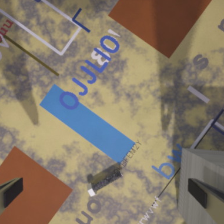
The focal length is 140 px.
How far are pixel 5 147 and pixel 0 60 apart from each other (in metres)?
0.079

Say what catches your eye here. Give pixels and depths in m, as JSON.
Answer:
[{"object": "bolt", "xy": [103, 183], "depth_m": 0.118}, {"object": "block", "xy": [218, 174], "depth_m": 0.083}]

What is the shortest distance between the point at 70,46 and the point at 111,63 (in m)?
0.040

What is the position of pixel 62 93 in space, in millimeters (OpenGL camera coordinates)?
(-44, 17, -124)

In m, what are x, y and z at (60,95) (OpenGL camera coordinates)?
(-0.046, 0.015, -0.124)

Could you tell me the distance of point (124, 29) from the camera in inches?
4.88

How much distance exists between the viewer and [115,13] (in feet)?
0.406

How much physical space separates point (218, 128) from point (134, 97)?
77 millimetres

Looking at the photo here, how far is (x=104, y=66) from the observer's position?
4.88 inches

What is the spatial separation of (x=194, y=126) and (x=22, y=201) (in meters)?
0.166

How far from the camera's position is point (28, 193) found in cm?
12.4

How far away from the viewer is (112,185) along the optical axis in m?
0.124

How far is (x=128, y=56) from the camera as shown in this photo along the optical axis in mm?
124

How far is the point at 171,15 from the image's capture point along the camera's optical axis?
124 mm

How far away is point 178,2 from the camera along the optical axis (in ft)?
0.408
